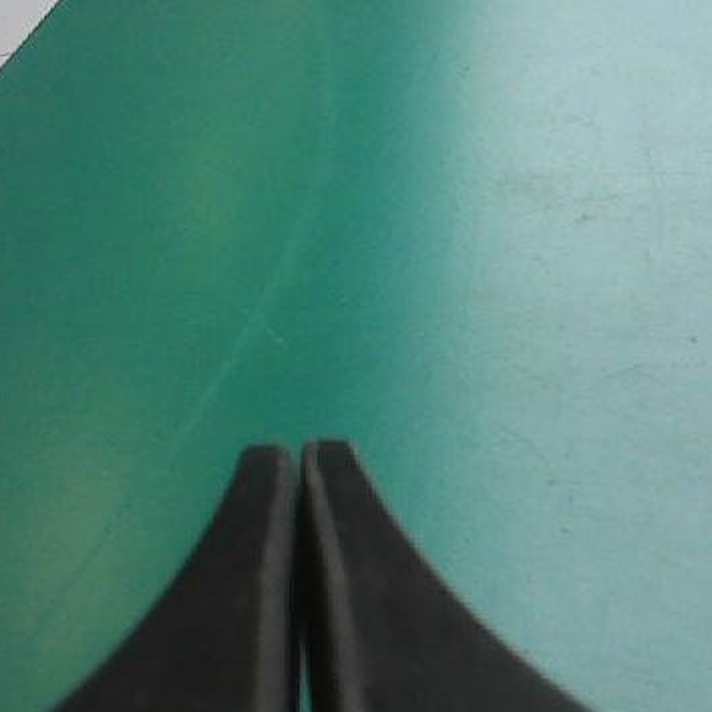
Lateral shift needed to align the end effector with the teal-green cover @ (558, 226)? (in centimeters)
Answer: right: 12.1
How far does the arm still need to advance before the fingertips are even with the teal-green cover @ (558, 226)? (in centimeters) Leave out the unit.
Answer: 31.3
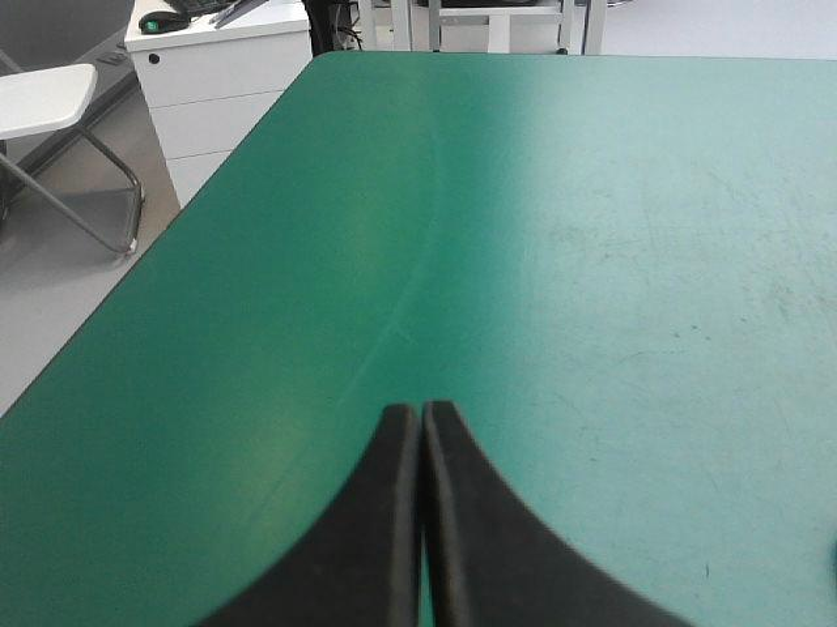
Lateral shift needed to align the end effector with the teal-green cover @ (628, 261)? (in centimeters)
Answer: right: 14.6
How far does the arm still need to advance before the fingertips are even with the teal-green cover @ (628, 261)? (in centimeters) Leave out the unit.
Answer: 31.1
